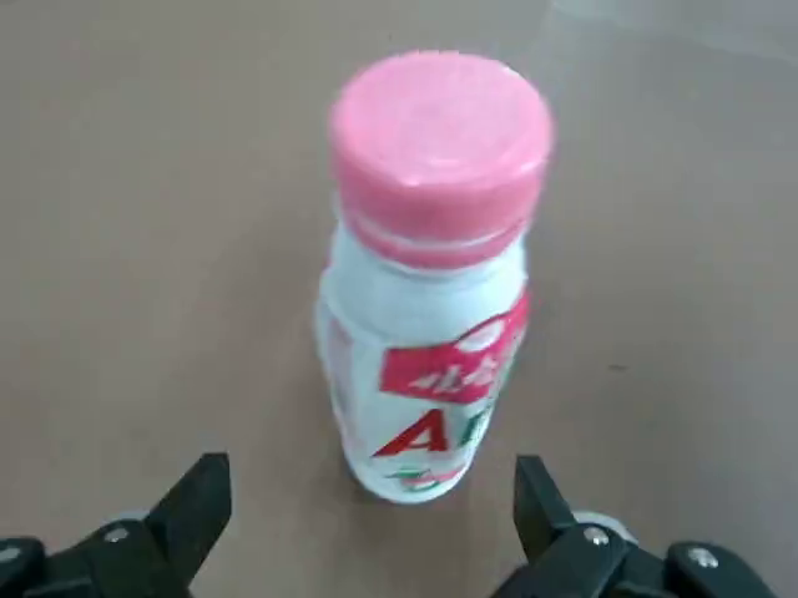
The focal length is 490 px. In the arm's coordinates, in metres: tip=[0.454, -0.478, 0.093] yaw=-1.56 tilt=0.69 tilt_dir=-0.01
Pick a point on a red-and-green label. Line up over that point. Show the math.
Red-and-green label: at (430, 375)
Going straight down, the gripper lands at: (384, 513)
Gap right in the picture: about 0.016 m
Gap up in the picture: about 0.009 m
Picture right, in the arm's axes = (cos(yaw), sin(yaw)) = (cos(-1.56), sin(-1.56)) = (0.011, -1.000)
Picture up, in the arm's axes = (-sin(yaw), cos(yaw)) = (1.000, 0.011)
Move = gap right * picture right + gap up * picture up = 0.016 * (0.011, -1.000) + 0.009 * (1.000, 0.011) = (0.009, -0.016) m
Target = tip + move = (0.454, -0.478) + (0.009, -0.016) = (0.463, -0.494) m
Distance to move = sqrt(0.009^2 + (-0.016)^2) = 0.018 m
Lined up to begin with (within 0.02 m)? 0.018 < 0.02, so yes
